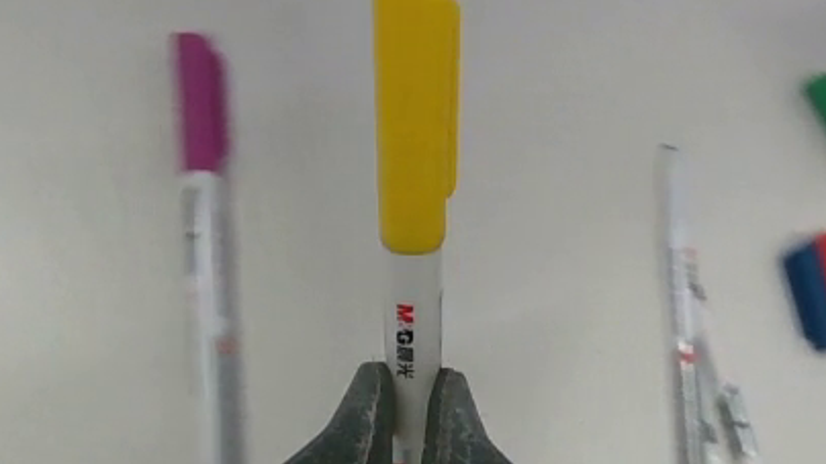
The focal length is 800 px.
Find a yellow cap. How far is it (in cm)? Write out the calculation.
Location: (418, 23)
Edges: (377, 119), (456, 119)
Apparent size = 456 - 377 = 79 px
Actual size ≈ 1.2 cm
Distance = focal length * actual size / apparent size = 800 * 1.2 / 79 = 12.2 cm
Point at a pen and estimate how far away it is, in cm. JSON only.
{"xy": [199, 64], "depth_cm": 23.1}
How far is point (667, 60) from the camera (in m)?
0.30
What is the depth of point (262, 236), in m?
0.24
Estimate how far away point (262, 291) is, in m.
0.24
